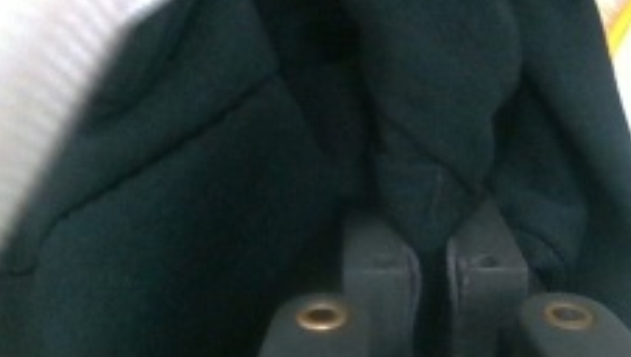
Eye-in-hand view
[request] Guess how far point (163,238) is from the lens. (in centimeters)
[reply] 8.8cm.
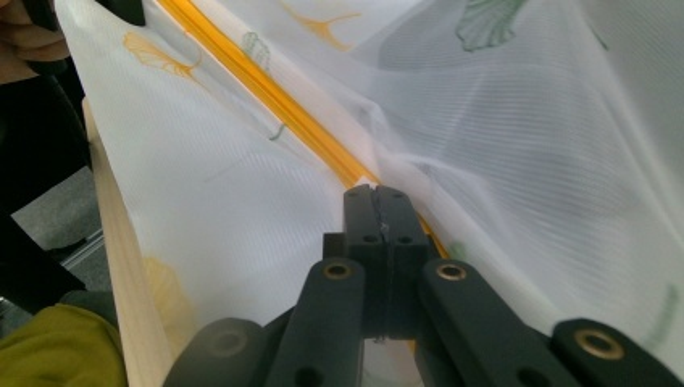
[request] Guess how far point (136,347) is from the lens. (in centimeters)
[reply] 20.5cm.
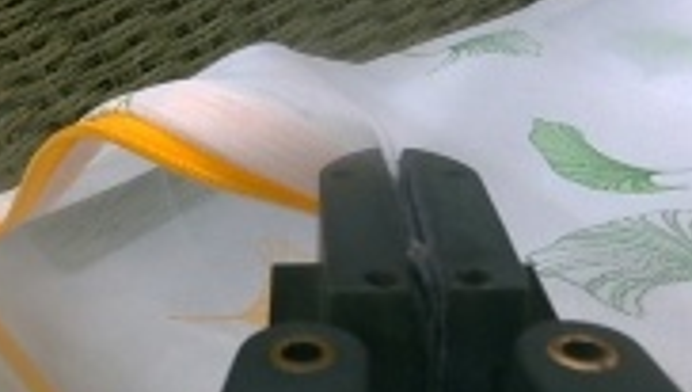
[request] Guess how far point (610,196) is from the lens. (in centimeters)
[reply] 28.3cm.
